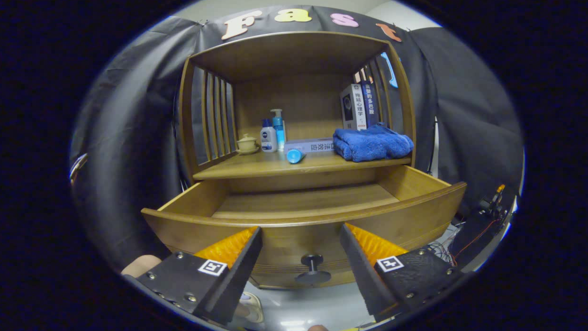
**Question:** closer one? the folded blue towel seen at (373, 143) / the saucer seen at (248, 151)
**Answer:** The folded blue towel

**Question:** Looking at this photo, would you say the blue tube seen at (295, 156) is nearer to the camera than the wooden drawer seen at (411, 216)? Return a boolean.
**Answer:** False

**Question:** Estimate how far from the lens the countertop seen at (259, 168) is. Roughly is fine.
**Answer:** 34 centimetres

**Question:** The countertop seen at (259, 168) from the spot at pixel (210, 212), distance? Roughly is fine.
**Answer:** 19 centimetres

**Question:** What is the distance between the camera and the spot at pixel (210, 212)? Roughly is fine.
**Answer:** 34 centimetres

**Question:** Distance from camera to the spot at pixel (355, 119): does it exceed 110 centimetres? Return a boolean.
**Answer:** False

